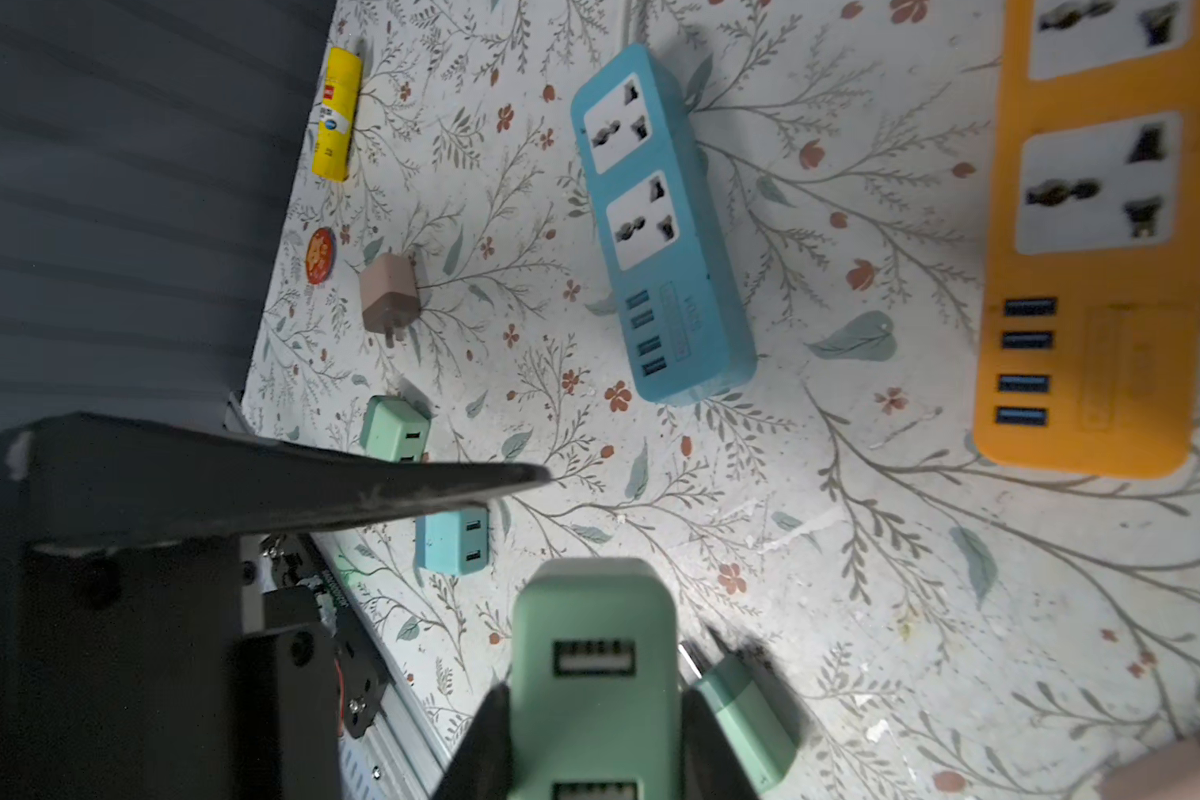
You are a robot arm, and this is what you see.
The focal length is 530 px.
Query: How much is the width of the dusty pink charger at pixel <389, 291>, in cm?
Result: approximately 4.4 centimeters
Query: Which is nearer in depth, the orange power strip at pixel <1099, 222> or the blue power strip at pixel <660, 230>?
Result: the orange power strip
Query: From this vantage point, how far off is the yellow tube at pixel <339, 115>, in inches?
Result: approximately 17.9 inches
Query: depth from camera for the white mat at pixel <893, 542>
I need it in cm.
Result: approximately 21.0 centimeters
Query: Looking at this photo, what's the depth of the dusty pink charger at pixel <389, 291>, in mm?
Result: approximately 387 millimeters
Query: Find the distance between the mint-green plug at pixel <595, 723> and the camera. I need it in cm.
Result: approximately 7.8 centimeters
